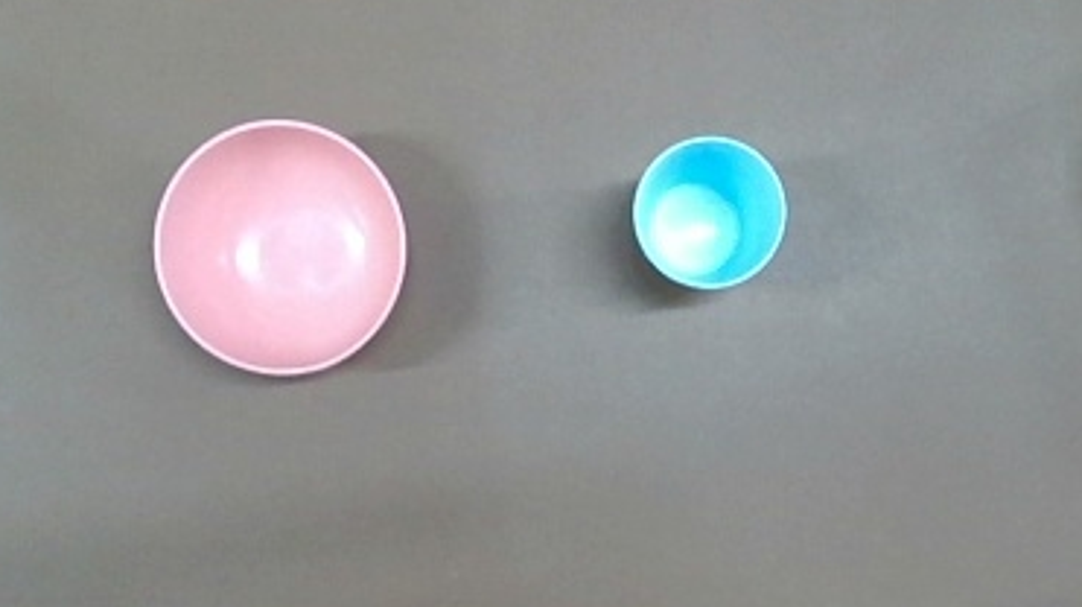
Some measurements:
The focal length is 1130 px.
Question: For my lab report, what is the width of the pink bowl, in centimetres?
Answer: Approximately 13.4 cm

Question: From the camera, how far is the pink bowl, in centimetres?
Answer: Approximately 64.0 cm

